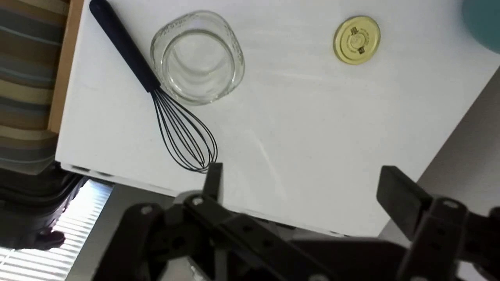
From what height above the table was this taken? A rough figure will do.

409 millimetres

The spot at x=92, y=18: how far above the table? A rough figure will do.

0 millimetres

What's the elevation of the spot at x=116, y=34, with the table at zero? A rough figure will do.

19 millimetres

